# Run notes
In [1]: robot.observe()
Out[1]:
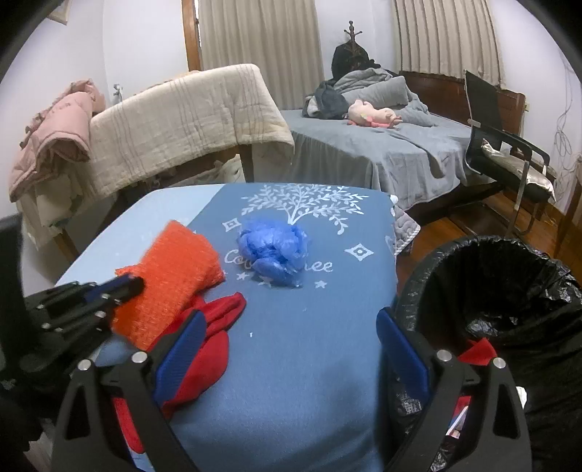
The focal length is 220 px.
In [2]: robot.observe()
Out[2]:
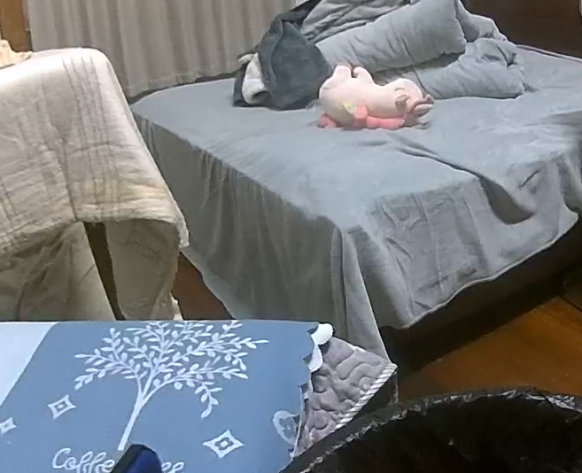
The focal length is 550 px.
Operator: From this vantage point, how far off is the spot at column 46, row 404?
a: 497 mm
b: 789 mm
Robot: a
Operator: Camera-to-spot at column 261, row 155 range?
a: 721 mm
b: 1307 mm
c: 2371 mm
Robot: b
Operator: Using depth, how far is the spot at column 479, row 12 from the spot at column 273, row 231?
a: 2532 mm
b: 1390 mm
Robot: a
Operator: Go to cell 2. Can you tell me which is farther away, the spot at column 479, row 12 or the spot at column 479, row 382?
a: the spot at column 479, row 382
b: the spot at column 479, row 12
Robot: b
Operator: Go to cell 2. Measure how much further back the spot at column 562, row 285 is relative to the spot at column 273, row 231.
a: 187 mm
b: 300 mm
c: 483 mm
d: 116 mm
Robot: a
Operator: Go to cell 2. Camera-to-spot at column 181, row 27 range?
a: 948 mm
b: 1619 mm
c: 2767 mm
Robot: c
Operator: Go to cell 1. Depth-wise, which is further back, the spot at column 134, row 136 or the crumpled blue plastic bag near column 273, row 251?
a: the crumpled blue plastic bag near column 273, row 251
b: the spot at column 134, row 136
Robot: b
